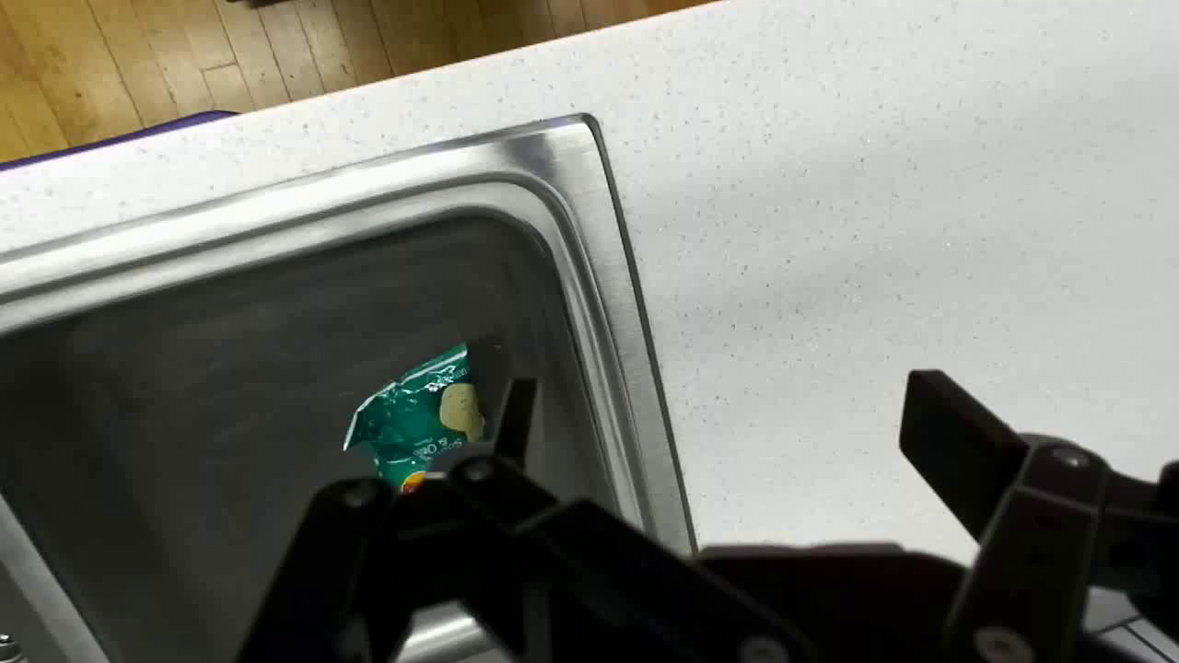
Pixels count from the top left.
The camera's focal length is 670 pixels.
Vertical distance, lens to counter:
41.7 cm
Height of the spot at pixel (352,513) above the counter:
32.4 cm
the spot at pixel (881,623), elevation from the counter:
36.0 cm
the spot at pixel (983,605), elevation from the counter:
36.6 cm
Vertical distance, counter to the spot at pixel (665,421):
0.0 cm
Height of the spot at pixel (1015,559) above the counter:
36.0 cm
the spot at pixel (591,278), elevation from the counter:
0.0 cm
